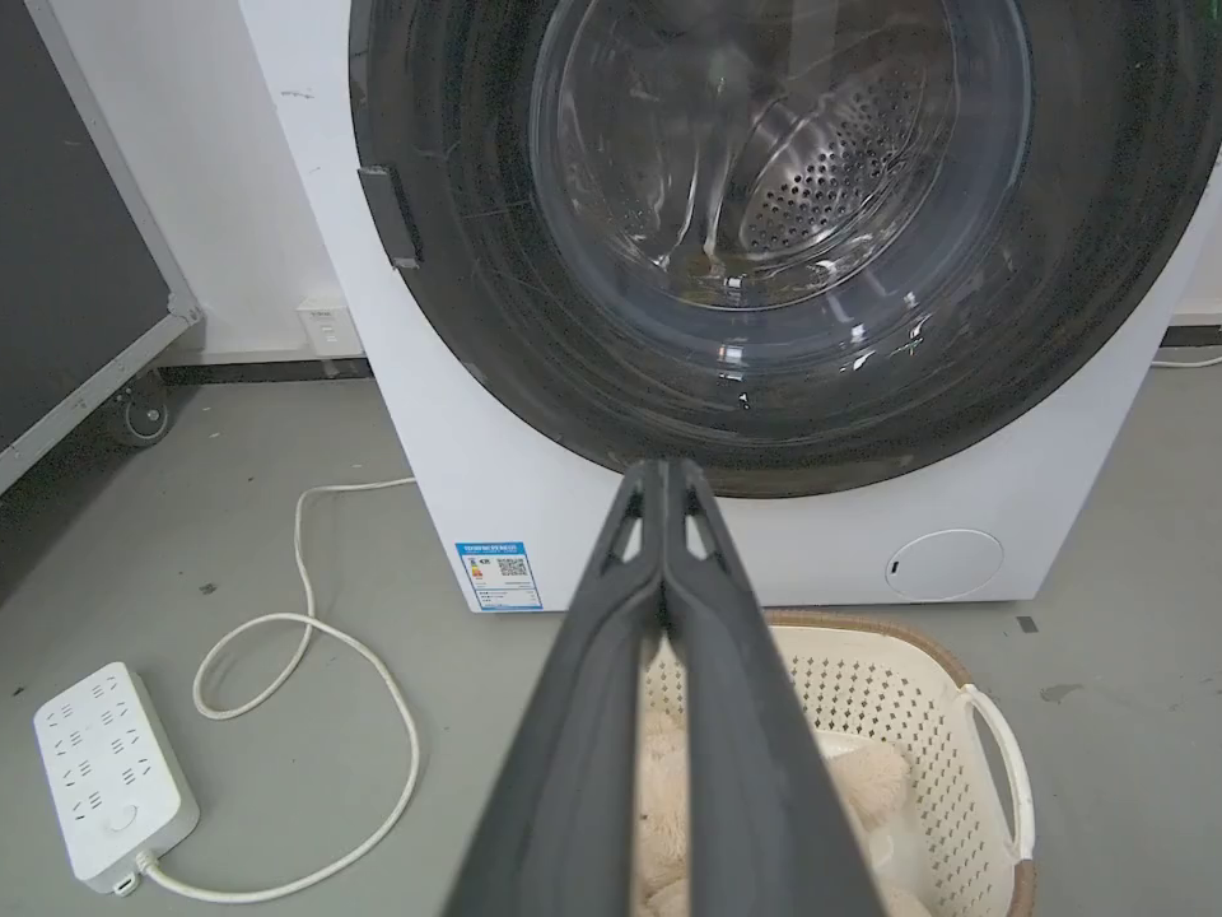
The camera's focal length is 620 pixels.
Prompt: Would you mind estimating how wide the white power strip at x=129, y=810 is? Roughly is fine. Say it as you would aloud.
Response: one hundred eight millimetres

